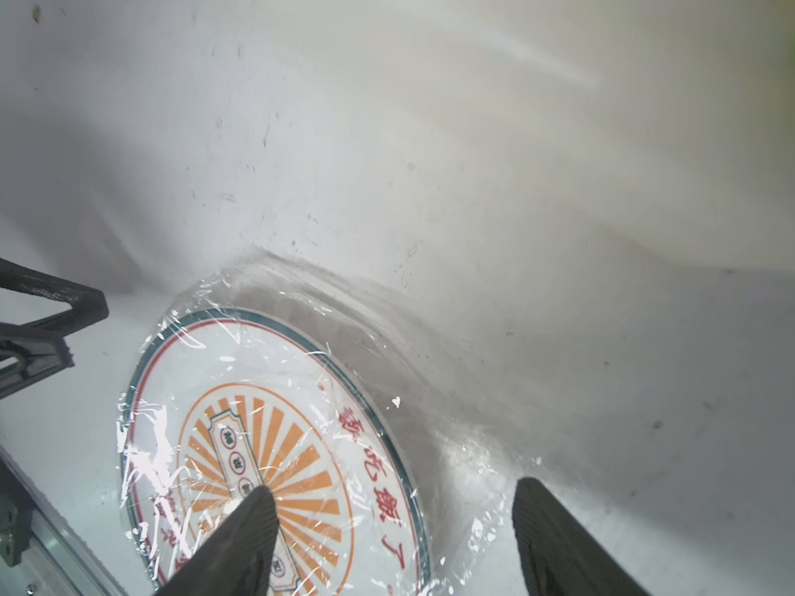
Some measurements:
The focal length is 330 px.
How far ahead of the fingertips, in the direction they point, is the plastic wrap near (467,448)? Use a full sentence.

The gripper's remaining advance to be level with the plastic wrap near (467,448) is 2.7 centimeters.

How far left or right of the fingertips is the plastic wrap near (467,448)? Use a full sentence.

For the fingers to line up with the plastic wrap near (467,448), the hand should shift 4.1 centimeters right.

